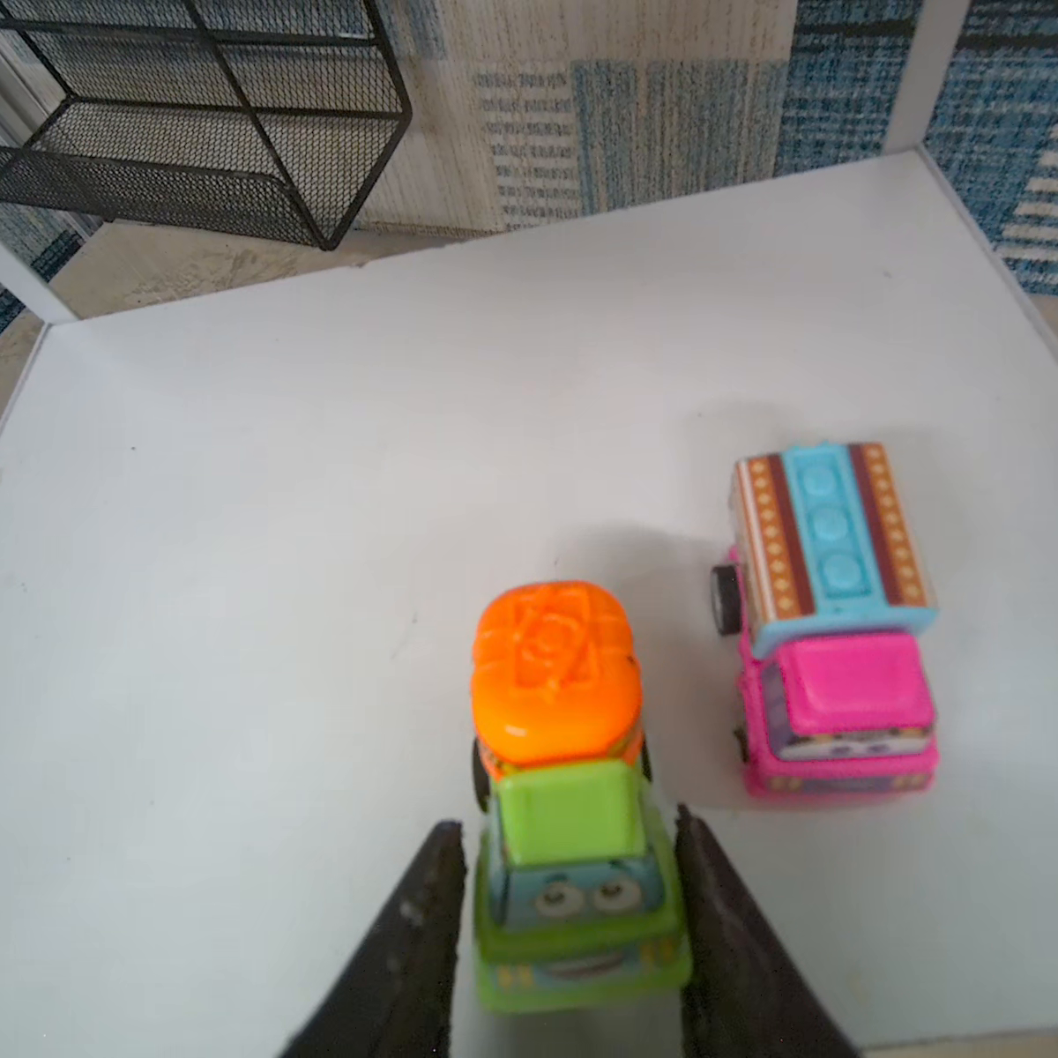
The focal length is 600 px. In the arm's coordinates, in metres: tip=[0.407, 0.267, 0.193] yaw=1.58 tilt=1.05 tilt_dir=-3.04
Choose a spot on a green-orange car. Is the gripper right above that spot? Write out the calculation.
Green-orange car: at (571, 778)
Going straight down, the gripper lands at: (562, 861)
Error right in the image ≈ 0.005 m
Error up in the image ≈ 0.008 m
Image right, in the arm's axes = (cos(yaw), sin(yaw)) = (cos(1.58), sin(1.58)) = (-0.009, 1.000)
Image up, in the arm's axes = (-sin(yaw), cos(yaw)) = (-1.000, -0.009)
Move = error right × image right + error up × image up = 0.005 × (-0.009, 1.000) + 0.008 × (-1.000, -0.009) = (-0.008, 0.005) m
Goal = tip + move = (0.407, 0.267) + (-0.008, 0.005) = (0.399, 0.272) m
Distance to move = √((-0.008)² + 0.005²) = 0.009 m
Lined up (within 0.02 m)? 0.009 < 0.02, so yes
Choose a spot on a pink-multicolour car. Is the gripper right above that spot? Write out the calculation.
Pink-multicolour car: at (827, 632)
Going straight down, the gripper lands at: (562, 861)
Error right in the image ≈ 0.042 m
Error up in the image ≈ 0.027 m
Image right, in the arm's axes = (cos(yaw), sin(yaw)) = (cos(1.58), sin(1.58)) = (-0.009, 1.000)
Image up, in the arm's axes = (-sin(yaw), cos(yaw)) = (-1.000, -0.009)
Move = error right × image right + error up × image up = 0.042 × (-0.009, 1.000) + 0.027 × (-1.000, -0.009) = (-0.027, 0.042) m
Goal = tip + move = (0.407, 0.267) + (-0.027, 0.042) = (0.380, 0.309) m
Distance to move = √((-0.027)² + 0.042²) = 0.050 m
Lined up (within 0.02 m)? 0.050 ≥ 0.02, so no
